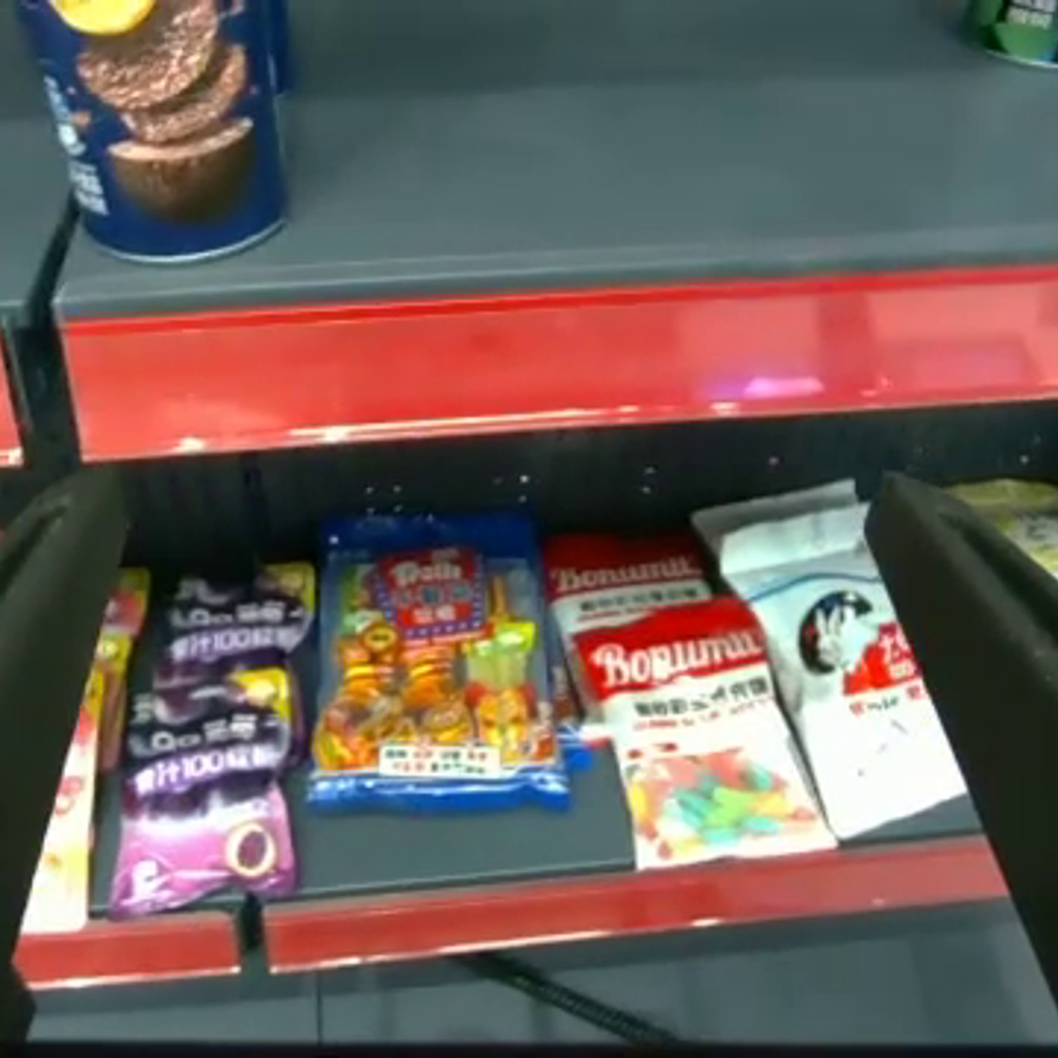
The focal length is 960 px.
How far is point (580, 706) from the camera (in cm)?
63.4
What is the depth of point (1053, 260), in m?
0.282
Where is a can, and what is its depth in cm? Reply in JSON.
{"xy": [154, 63], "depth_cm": 24.9}
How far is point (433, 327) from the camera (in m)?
0.275
